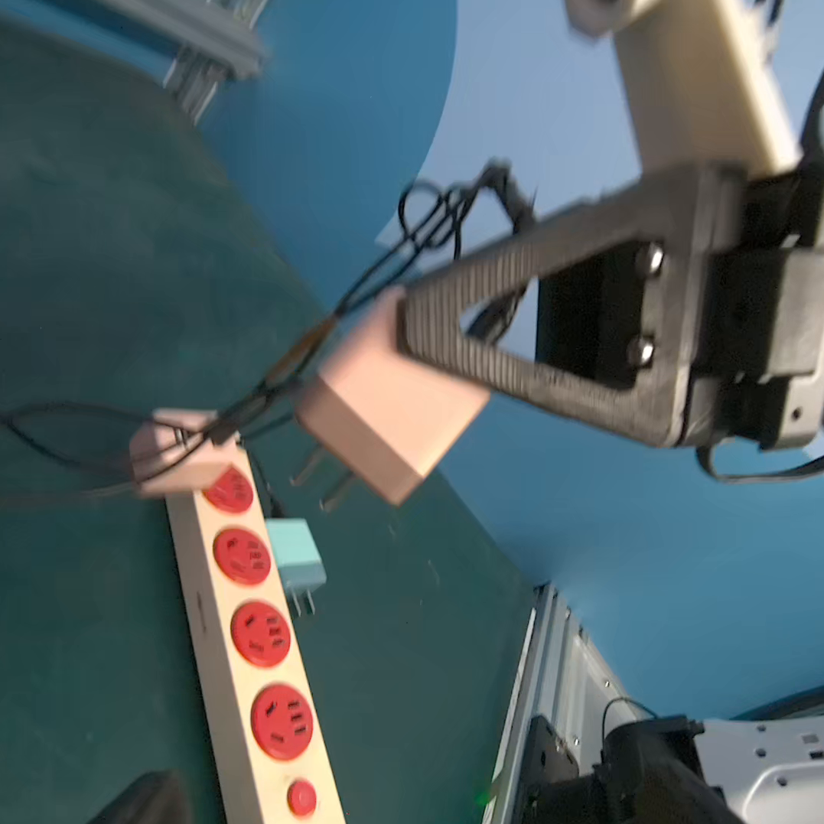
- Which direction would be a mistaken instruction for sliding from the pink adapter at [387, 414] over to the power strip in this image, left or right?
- Right
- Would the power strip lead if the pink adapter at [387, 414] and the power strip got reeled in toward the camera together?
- No
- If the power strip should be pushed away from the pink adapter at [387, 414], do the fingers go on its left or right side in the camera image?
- Right
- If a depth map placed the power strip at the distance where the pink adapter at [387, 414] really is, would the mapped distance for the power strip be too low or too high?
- Too low
